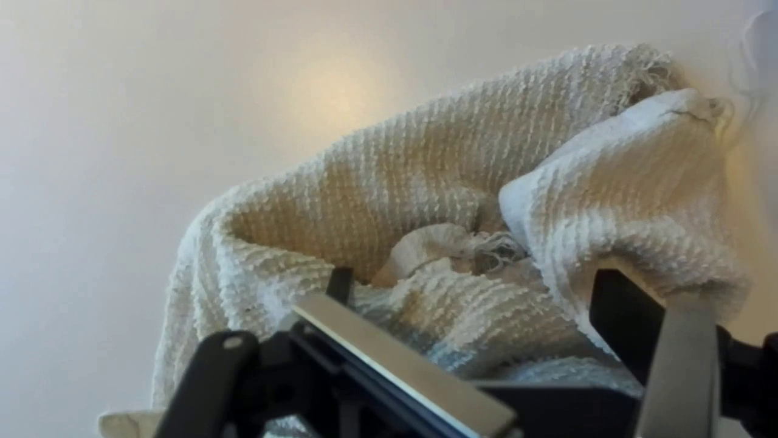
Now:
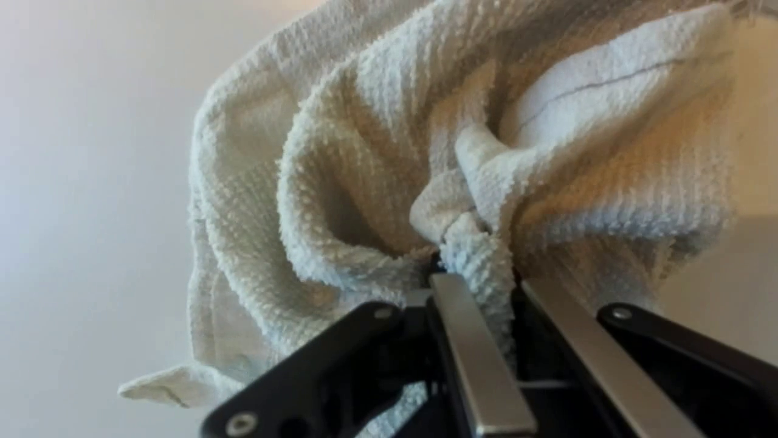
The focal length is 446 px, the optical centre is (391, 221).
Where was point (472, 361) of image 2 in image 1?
on the gripper
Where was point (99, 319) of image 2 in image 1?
out of view
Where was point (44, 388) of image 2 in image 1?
out of view
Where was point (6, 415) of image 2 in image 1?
out of view
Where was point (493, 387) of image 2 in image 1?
on the gripper
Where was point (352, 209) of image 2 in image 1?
out of view
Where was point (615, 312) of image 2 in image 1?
on the gripper
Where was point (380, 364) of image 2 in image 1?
on the gripper
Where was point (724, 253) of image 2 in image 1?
out of view
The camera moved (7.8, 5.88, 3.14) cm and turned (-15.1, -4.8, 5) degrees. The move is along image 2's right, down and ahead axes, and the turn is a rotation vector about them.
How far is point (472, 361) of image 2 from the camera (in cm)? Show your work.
Match in image 1: it moves with the camera, so can't triangulate
Depth by eye ~ 8.6 cm
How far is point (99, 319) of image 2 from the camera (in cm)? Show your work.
Match in image 1: out of view, so can't triangulate
Depth by eye ~ 25.1 cm
